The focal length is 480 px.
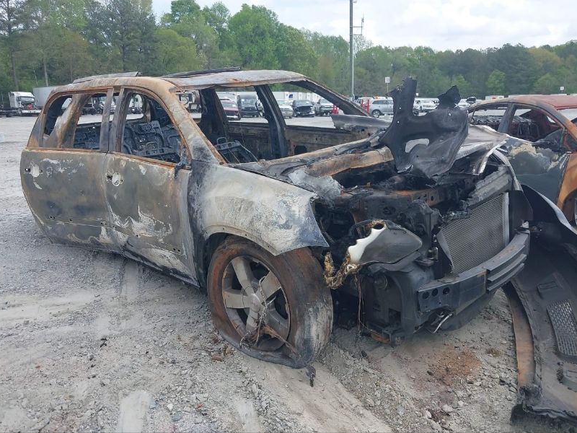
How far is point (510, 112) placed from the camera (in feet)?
20.9

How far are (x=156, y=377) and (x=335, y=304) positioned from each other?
122cm

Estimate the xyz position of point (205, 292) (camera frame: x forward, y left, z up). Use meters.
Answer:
(4.03, 0.69, -0.64)

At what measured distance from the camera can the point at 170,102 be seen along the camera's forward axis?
3606mm

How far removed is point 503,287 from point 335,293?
1628mm

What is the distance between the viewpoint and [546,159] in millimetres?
5615

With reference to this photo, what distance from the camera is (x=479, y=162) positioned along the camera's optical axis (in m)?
3.22

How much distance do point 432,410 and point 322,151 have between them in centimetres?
192

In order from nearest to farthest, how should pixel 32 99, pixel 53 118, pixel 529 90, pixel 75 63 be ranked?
pixel 53 118, pixel 32 99, pixel 75 63, pixel 529 90

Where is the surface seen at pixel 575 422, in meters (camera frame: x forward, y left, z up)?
(2.46, -1.46, -1.05)

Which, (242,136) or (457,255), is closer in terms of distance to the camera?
(457,255)

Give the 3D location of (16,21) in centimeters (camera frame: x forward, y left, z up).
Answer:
(4466, 2528, 1816)

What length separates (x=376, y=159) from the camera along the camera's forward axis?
3.52 m

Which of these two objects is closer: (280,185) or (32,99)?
(280,185)

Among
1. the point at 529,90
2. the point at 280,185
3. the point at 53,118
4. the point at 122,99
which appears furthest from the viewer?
the point at 529,90

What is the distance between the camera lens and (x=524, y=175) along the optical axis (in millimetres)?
5679

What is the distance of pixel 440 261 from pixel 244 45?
72.3 m

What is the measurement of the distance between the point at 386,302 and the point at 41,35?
2088 inches

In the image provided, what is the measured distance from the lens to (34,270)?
4.63m

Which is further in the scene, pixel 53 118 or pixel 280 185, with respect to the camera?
pixel 53 118

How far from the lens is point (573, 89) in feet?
189

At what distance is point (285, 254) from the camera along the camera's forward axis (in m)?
2.78

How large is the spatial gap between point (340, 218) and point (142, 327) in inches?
68.6
